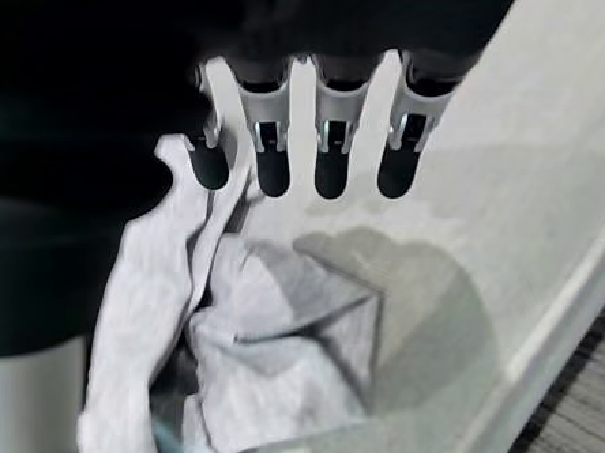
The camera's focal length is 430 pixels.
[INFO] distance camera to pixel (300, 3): 0.066 m
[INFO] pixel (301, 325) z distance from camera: 0.201 m
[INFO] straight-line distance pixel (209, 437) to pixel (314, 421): 0.049 m
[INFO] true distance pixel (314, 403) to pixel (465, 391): 0.067 m
